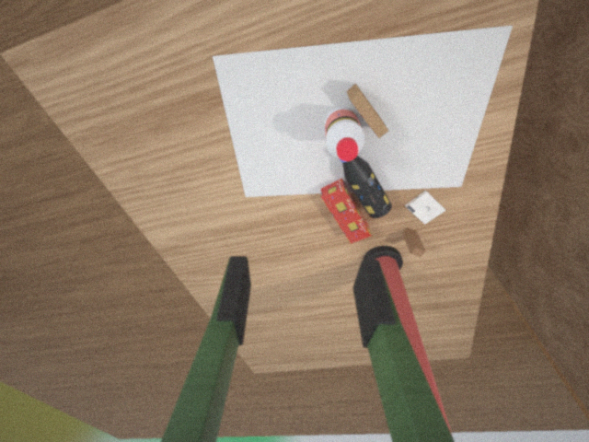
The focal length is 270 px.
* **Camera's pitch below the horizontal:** 52 deg
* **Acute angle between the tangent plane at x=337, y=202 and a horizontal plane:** 0 deg
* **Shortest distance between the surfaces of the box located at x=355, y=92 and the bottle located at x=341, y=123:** 0.9 cm
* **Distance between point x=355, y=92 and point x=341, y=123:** 5.3 cm
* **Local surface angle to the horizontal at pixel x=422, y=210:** 0 deg
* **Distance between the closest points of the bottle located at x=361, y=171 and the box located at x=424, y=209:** 4.3 cm
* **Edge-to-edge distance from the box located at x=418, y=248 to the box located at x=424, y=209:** 2.7 cm
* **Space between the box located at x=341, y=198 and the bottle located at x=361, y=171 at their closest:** 0.9 cm
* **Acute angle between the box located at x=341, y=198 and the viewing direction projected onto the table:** 36 deg
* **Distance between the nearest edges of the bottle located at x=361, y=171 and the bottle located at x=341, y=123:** 0.8 cm
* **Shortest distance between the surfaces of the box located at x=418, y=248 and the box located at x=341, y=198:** 7.9 cm
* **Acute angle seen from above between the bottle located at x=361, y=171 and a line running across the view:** 55 deg
